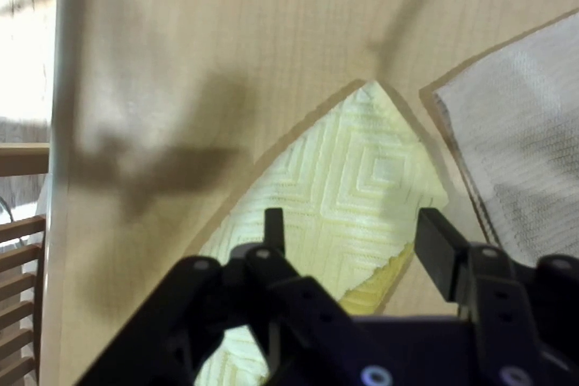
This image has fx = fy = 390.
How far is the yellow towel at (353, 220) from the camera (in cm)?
30.0
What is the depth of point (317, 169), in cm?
28.1
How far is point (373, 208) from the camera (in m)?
0.270
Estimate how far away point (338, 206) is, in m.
0.273
